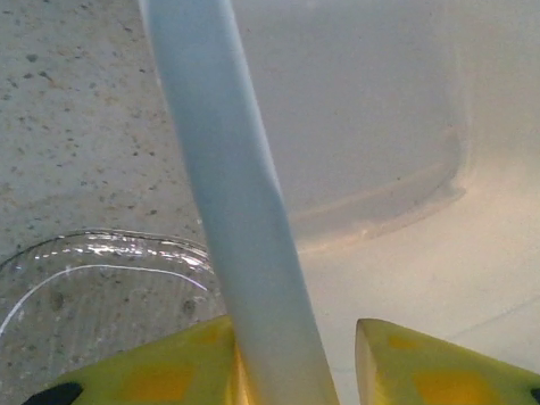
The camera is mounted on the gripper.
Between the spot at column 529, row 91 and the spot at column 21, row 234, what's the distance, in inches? Approximately 14in
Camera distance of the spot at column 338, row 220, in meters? Approximately 0.27m
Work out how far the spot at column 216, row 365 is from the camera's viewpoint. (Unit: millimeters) Approximately 71mm
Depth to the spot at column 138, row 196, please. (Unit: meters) Approximately 0.24m
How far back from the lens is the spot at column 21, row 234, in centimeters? Approximately 22cm
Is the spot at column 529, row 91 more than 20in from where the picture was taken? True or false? False
